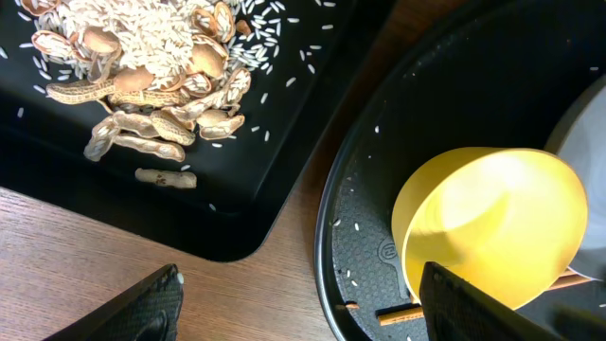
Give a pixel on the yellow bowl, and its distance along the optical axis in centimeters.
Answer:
(488, 223), 23.5 centimeters

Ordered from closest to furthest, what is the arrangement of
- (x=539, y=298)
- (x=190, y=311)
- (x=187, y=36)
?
(x=187, y=36)
(x=190, y=311)
(x=539, y=298)

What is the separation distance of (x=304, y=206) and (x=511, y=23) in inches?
7.10

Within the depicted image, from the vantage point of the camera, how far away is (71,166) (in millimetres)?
184

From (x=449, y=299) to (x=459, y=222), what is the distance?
6.99 inches

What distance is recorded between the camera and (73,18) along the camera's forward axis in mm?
164

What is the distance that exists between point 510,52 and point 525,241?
13.2 cm

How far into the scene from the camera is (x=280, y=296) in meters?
0.243

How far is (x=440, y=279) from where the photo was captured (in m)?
0.083

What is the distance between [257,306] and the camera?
24.4cm

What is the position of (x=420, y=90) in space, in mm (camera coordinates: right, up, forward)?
(78, 53, 201)

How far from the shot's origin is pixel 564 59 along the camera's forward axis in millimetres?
206

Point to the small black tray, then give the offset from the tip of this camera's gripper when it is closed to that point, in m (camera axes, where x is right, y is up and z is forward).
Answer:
(256,205), offset (-0.031, 0.011, 0.115)

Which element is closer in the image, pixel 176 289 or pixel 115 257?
pixel 176 289

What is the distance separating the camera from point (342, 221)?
0.225 meters

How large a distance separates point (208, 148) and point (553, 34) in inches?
9.35

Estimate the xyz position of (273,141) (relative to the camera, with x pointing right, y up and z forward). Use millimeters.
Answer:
(-19, 20, 202)

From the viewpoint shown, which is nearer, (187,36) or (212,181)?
(187,36)

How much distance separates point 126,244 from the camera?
8.45 inches
